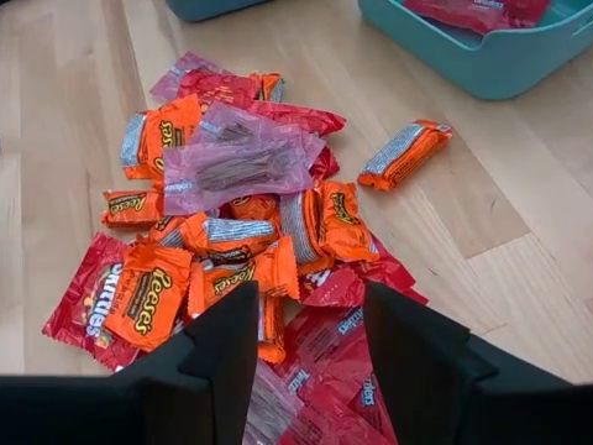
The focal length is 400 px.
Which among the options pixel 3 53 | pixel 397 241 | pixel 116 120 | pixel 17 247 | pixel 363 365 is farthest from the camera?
pixel 3 53

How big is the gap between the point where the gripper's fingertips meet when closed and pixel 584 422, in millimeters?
72

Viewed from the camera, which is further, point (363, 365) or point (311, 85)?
point (311, 85)

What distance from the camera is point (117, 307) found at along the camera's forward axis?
0.268 meters

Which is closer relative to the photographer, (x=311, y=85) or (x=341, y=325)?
(x=341, y=325)

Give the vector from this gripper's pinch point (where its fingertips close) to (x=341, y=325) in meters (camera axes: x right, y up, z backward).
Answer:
(0.023, -0.046, -0.144)

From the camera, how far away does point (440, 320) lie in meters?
0.083

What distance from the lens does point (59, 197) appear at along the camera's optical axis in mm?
359

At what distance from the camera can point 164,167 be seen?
30.8cm

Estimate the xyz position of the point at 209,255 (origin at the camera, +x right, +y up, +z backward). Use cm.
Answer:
(-6.2, -2.3, -27.9)

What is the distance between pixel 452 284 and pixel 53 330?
0.277m

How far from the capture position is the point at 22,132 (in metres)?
0.407

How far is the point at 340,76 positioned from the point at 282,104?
0.227ft

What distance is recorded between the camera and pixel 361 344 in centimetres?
24.5

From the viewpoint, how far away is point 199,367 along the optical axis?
0.195 feet

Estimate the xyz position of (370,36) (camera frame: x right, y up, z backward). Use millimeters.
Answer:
(69, 175, -380)

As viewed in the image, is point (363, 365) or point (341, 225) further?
point (341, 225)

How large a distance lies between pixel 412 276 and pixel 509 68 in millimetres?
162

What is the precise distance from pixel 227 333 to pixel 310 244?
0.654 feet

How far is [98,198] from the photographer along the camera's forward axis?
13.77 inches

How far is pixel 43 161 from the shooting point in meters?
0.382

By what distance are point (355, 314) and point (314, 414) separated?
0.210ft

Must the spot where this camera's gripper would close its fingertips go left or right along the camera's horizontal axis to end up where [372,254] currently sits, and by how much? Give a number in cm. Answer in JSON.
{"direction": "right", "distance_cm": 4.3}

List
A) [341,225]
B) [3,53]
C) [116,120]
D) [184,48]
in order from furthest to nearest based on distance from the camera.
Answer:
[3,53] → [184,48] → [116,120] → [341,225]

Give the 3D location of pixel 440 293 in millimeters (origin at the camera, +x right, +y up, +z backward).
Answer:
(94, -47, -266)

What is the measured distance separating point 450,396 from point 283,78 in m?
0.352

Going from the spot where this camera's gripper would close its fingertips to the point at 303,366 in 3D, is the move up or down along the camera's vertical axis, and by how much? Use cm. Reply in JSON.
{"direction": "down", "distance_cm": 7.1}
